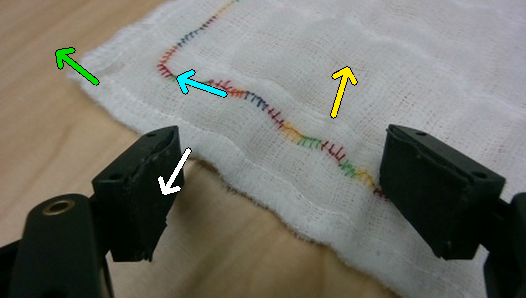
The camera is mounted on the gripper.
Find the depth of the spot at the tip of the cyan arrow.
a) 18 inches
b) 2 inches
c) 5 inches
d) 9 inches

c

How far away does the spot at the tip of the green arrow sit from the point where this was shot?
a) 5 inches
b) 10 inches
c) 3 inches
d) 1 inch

a

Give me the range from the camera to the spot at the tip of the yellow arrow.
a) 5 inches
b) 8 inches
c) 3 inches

a

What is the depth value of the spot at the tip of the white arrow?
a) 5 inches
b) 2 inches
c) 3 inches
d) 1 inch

c

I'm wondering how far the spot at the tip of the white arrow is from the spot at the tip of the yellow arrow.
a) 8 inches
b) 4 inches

b

